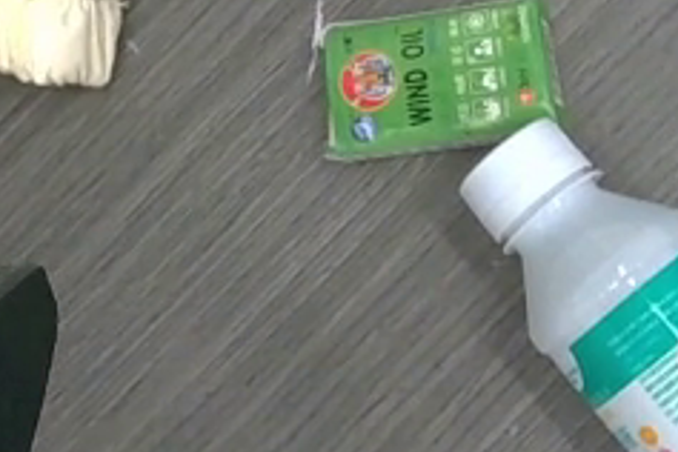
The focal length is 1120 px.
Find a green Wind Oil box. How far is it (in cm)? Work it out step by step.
Pixel: (441, 78)
Edge pixels: (327, 96), (554, 61)
Apparent size = sqrt((554 - 327)**2 + (96 - 61)**2) = 230 px
Real size ~ 5.8 cm
Distance from the camera = focal length * real size / apparent size = 1120 * 5.8 / 230 = 28.2 cm
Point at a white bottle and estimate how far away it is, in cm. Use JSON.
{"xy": [622, 276], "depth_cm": 24.0}
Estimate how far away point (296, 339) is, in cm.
30.3
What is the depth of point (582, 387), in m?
0.249
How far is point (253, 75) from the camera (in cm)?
31.6
